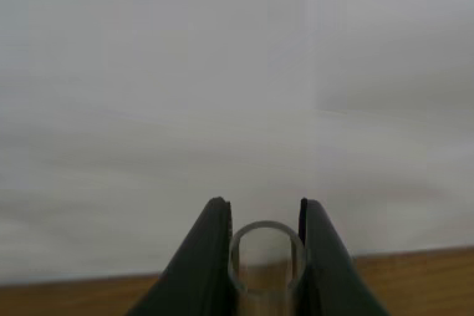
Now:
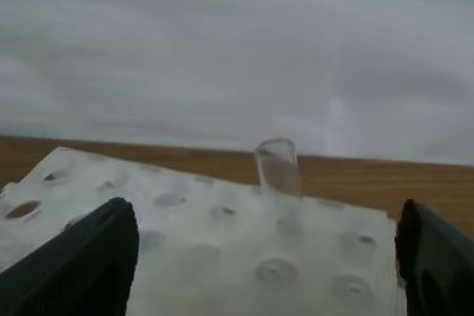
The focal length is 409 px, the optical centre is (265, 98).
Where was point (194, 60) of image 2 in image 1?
[185, 201]
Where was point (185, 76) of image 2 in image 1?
[179, 214]
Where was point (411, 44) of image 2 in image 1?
[383, 163]
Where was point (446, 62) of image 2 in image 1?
[417, 173]
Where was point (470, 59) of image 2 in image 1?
[438, 167]
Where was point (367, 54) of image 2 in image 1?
[344, 176]
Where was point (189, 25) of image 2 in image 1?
[176, 174]
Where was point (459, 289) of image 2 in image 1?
on the gripper
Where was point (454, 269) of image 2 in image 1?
on the gripper
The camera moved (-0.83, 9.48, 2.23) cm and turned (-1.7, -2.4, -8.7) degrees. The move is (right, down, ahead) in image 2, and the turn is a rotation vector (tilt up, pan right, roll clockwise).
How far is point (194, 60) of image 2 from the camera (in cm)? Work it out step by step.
Match in image 1: (185, 201)
Lens distortion: small
With the camera's turn undone = (185, 201) rotated by (1.7, 2.4, 8.7) degrees = (190, 176)
Parallax in y = 176 - 60 = 116 px
Pixels from centre = 176 - 98 = 78 px
Depth = (focal length * move down - pixels from centre * move ahead) / parallax = (409 * 9.48 - 78 * 2.23) / 116 = (3877.32 - 173.94) / 116 = 3703.38 / 116 = 31.9 cm
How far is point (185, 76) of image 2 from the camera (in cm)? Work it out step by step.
Match in image 1: (179, 214)
Lens distortion: small
With the camera's turn undone = (179, 214) rotated by (1.7, 2.4, 8.7) degrees = (182, 187)
Parallax in y = 187 - 76 = 111 px
Pixels from centre = 187 - 98 = 89 px
Depth = (focal length * move down - pixels from centre * move ahead) / parallax = (409 * 9.48 - 89 * 2.23) / 111 = (3877.32 - 198.47) / 111 = 3678.85 / 111 = 33.1 cm
